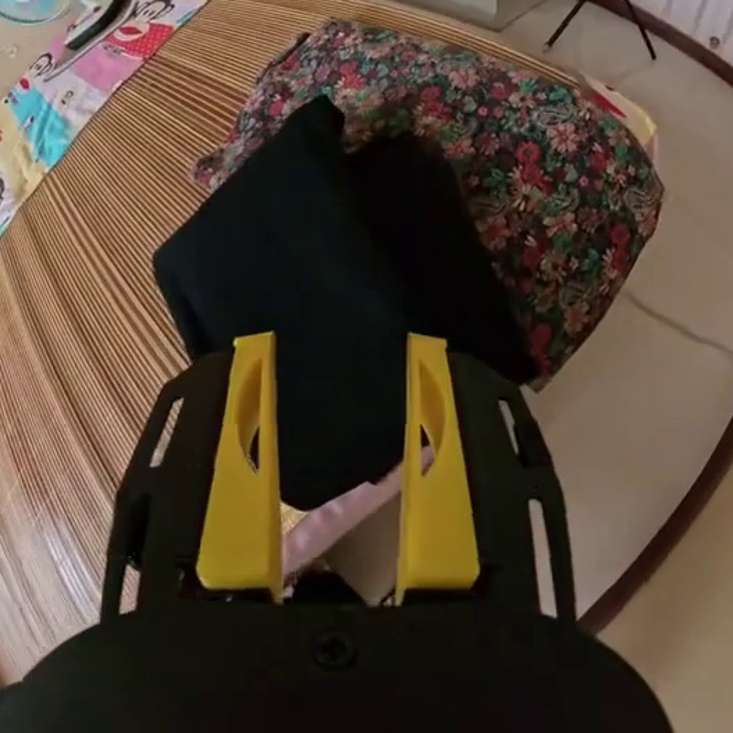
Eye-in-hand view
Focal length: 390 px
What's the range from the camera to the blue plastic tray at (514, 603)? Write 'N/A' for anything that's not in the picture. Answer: N/A
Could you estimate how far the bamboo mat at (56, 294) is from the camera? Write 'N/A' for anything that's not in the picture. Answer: Around 482 millimetres.
